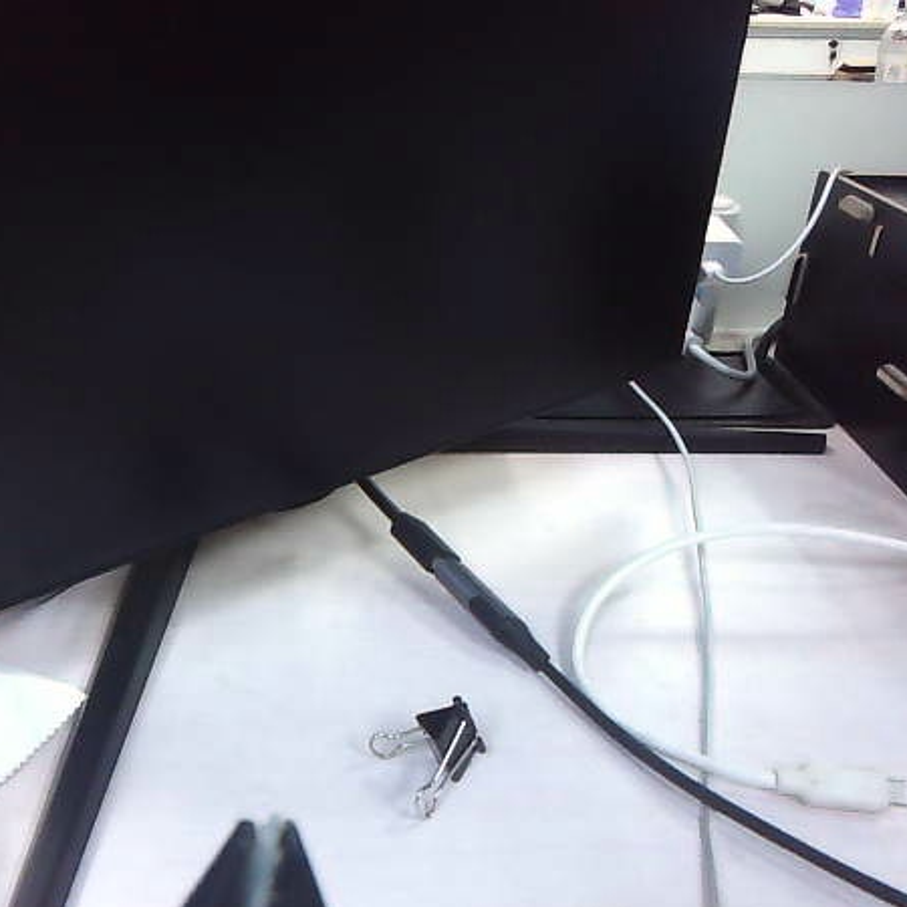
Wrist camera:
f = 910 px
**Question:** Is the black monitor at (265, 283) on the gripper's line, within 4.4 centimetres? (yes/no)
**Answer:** Yes.

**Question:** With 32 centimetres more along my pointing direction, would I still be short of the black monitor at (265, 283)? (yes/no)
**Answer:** No.

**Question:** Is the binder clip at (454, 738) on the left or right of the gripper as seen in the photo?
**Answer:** Right.

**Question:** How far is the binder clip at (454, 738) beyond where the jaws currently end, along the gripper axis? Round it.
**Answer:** 15 centimetres.

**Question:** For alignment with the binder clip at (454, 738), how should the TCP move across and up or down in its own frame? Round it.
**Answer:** Right 4 centimetres; down 14 centimetres.

